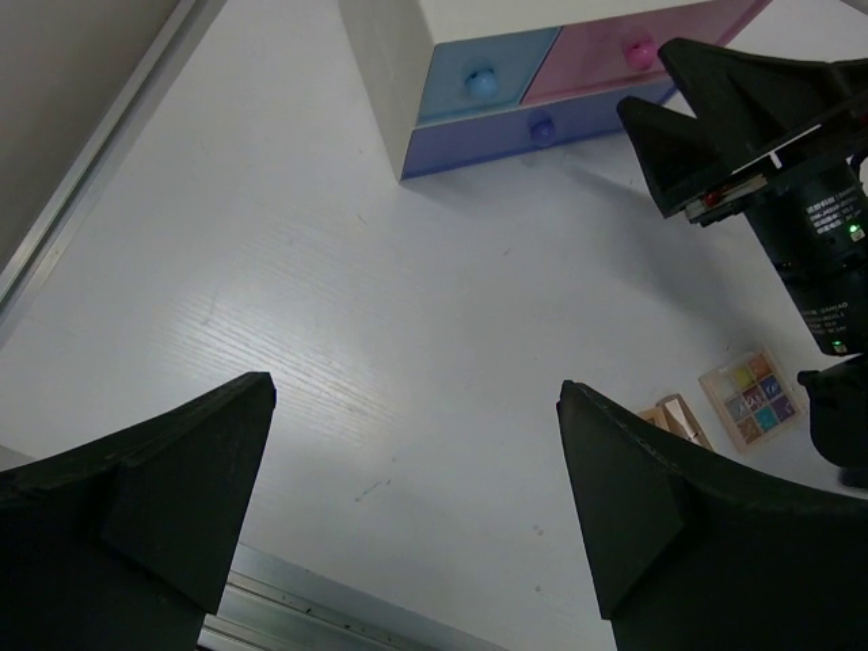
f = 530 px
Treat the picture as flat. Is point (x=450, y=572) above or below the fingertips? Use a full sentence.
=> Point (x=450, y=572) appears below the fingertips in the picture.
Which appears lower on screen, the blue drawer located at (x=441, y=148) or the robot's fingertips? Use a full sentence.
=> In the shot, the robot's fingertips appear lower than the blue drawer located at (x=441, y=148).
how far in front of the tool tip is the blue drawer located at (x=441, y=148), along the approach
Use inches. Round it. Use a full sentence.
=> In the pointing direction, the distance still to close between the jaws and the blue drawer located at (x=441, y=148) is 10 in.
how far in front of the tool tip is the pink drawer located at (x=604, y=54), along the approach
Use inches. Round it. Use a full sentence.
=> In the pointing direction, the distance still to close between the jaws and the pink drawer located at (x=604, y=54) is 10 in.
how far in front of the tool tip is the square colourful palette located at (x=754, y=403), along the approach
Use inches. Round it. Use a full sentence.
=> In the pointing direction, the distance still to close between the jaws and the square colourful palette located at (x=754, y=403) is 6 in.
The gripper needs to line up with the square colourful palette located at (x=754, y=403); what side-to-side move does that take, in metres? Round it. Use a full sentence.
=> To be in line with the square colourful palette located at (x=754, y=403), the fingertips should slide 0.27 m to the right.
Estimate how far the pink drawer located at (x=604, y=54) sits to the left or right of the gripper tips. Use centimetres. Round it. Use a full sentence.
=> The arm's lateral step to align the jaws with the pink drawer located at (x=604, y=54) is 11 cm to the right.
